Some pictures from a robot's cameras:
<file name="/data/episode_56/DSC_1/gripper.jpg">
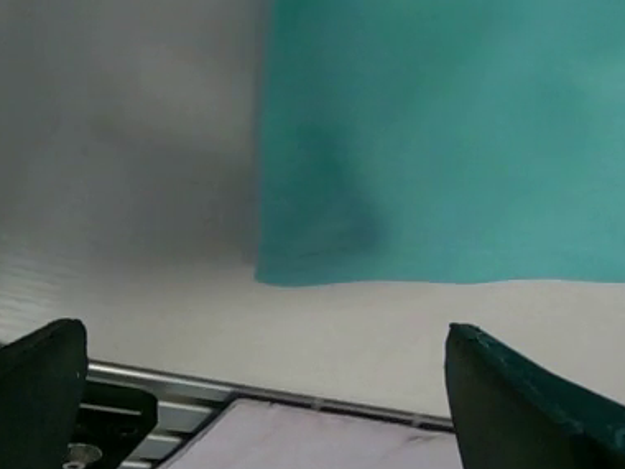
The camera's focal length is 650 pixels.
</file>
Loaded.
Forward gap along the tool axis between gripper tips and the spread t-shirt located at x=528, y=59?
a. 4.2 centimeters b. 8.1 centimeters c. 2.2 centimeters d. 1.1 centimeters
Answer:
a.
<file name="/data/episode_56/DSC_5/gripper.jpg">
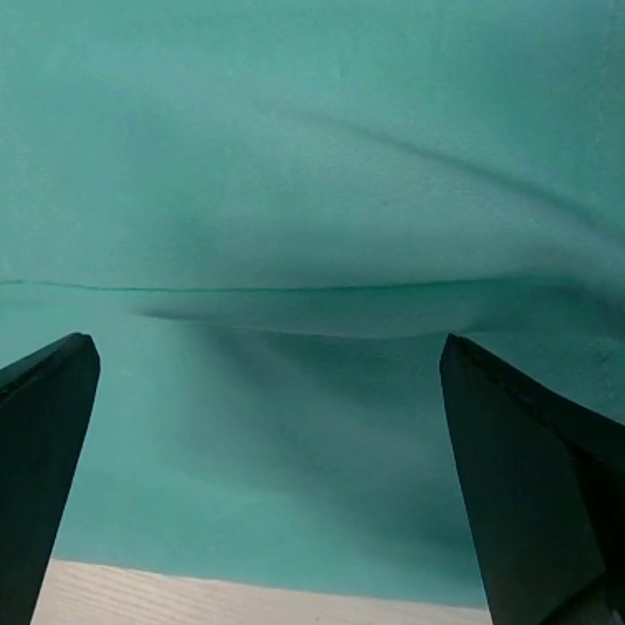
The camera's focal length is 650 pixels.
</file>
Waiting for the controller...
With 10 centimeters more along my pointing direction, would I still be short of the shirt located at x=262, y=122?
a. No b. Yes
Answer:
a.
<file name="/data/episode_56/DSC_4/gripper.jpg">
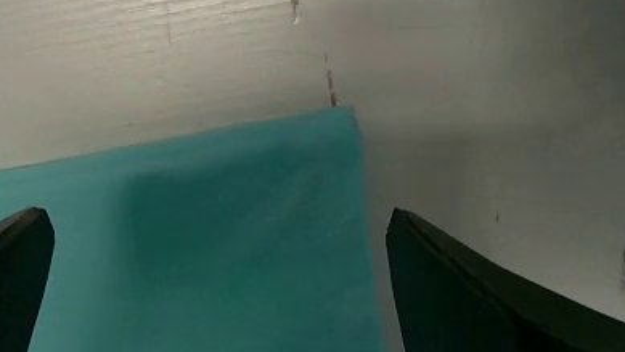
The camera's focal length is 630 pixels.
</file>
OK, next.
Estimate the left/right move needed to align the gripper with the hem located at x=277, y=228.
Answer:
1.6 centimeters to the right
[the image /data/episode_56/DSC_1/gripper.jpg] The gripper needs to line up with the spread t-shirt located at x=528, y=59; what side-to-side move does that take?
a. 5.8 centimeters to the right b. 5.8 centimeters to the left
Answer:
a.
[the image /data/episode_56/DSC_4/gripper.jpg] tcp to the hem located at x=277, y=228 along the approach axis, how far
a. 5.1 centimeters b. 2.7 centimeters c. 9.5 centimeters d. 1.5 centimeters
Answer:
b.
